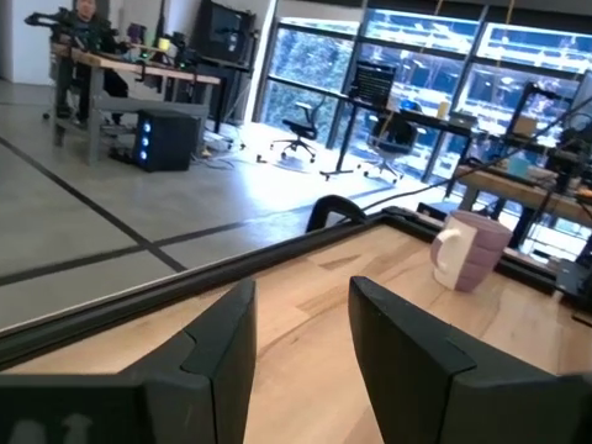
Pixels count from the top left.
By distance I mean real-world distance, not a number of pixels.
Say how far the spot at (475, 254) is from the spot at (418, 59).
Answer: 4.37 m.
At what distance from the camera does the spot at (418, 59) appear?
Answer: 4.41 m.
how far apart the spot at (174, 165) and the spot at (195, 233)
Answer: 1.14 m.
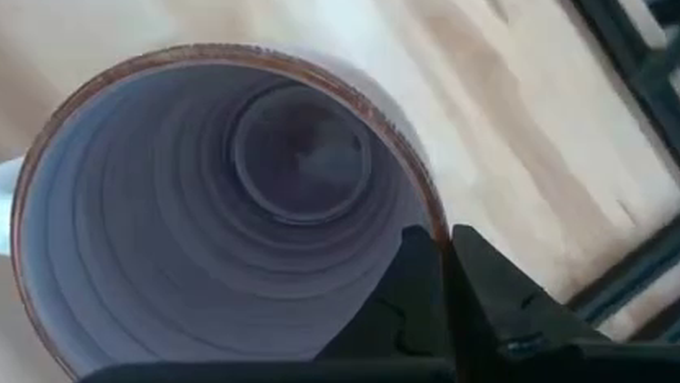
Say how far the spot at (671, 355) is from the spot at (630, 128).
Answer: 0.39 m.
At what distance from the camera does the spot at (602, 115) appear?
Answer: 0.37 m.
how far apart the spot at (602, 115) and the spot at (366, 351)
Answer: 0.37 m.
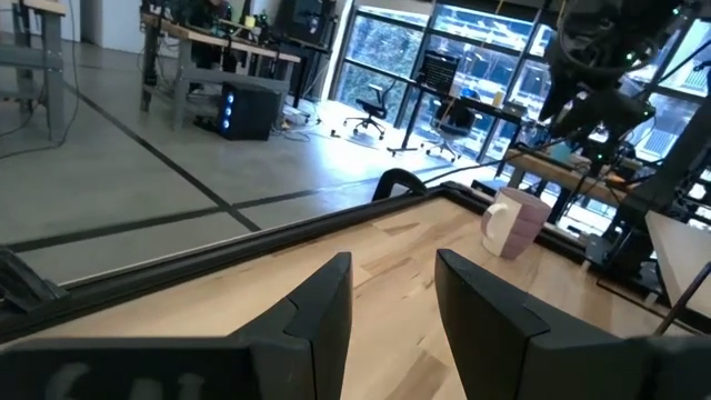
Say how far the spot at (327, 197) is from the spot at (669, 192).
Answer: 2.19 m.
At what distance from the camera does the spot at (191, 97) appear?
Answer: 3.36 m.
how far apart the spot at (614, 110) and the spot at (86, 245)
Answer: 1.82 m.
